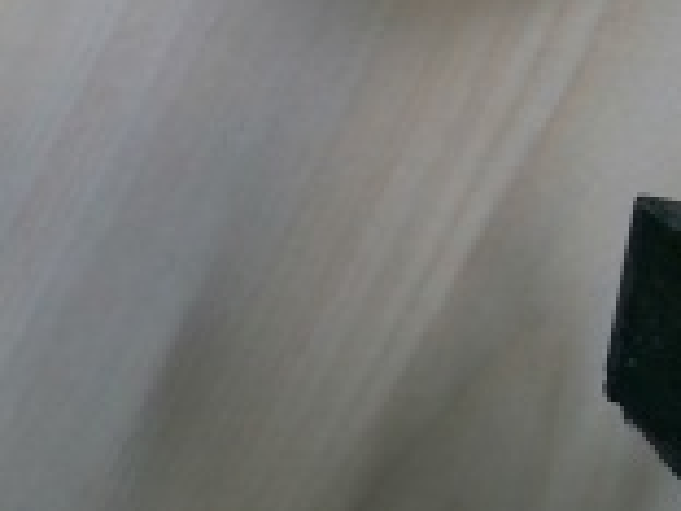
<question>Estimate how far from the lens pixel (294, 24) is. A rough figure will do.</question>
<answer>It's 14 cm away.</answer>
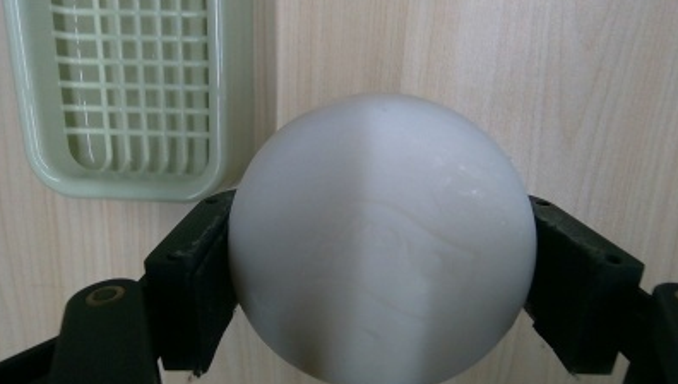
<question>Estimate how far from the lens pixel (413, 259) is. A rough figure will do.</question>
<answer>It's 7 cm away.</answer>
